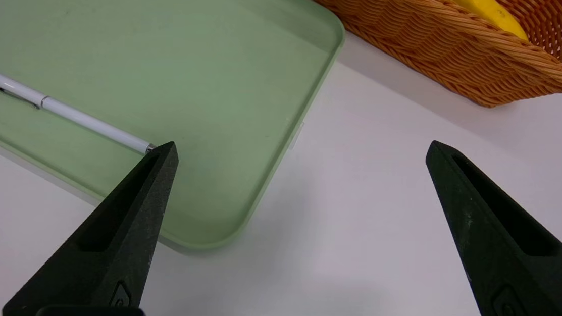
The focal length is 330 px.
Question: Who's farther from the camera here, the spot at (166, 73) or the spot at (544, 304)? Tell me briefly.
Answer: The spot at (166, 73) sits farther back.

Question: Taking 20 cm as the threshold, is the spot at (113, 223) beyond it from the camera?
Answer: no

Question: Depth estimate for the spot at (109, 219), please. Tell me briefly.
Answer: Estimated at 8.1 cm.

